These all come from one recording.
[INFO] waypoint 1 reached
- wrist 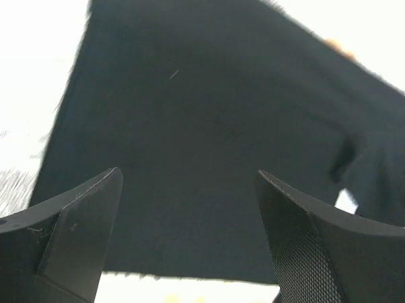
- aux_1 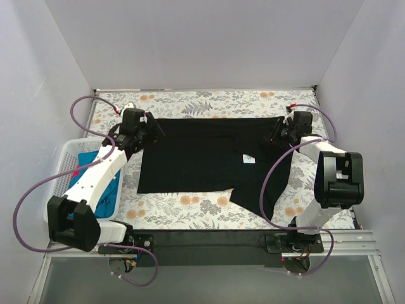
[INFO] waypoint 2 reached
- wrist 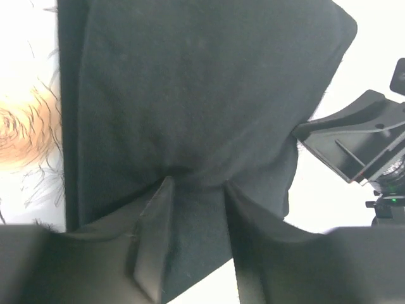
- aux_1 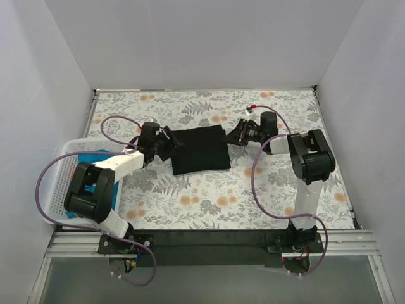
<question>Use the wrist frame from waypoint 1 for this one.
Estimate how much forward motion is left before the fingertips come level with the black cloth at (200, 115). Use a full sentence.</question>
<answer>The approach-axis offset between the TCP and the black cloth at (200, 115) is 0.149 meters.</answer>
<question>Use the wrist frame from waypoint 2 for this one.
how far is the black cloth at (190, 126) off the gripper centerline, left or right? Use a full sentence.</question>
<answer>The TCP must translate sideways to align with the black cloth at (190, 126), by 0.003 meters to the left.</answer>
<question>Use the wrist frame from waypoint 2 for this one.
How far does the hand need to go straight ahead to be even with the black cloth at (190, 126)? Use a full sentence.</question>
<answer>Ignoring sideways offset, the black cloth at (190, 126) is ahead of the fingertips along the gripper's pointing direction by 0.030 meters.</answer>
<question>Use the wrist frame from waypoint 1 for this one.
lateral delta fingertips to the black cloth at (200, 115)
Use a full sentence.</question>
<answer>The horizontal offset in the image from the tool tip to the black cloth at (200, 115) is 0.015 meters to the right.</answer>
